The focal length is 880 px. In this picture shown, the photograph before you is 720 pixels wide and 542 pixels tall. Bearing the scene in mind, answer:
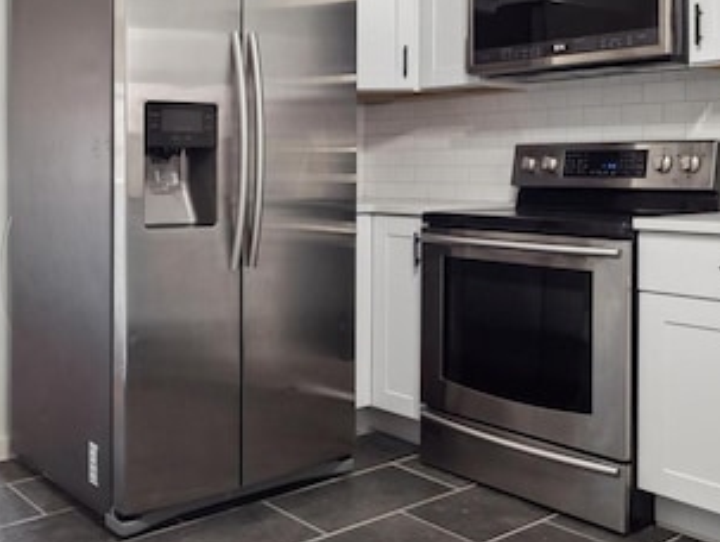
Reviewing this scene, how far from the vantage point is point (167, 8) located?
247 cm

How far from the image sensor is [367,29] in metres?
3.53

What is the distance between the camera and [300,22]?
2840 mm

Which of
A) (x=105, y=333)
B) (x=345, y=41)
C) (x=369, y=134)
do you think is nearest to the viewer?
(x=105, y=333)

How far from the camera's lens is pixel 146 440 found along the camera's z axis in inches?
101

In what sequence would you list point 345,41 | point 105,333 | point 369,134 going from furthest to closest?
point 369,134
point 345,41
point 105,333

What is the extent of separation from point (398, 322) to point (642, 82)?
123cm

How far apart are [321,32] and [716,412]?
1619 millimetres

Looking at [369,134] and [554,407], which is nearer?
[554,407]

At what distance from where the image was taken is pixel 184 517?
274 cm

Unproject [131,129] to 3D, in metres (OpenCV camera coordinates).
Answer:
(-0.65, -0.40, 2.43)

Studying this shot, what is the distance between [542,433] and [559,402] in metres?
0.12

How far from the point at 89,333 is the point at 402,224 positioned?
1279 mm

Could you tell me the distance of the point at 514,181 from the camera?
11.6ft

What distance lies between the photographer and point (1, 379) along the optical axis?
312 centimetres

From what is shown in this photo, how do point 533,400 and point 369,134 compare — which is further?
point 369,134

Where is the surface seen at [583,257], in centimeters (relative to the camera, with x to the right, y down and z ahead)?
(66, -5, 281)

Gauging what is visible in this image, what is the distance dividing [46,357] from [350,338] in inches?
40.9

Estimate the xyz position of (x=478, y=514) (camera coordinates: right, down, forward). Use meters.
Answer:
(0.35, 0.74, 2.90)

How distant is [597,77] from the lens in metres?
3.37

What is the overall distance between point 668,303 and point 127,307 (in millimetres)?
1541

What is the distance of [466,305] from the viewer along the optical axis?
123 inches
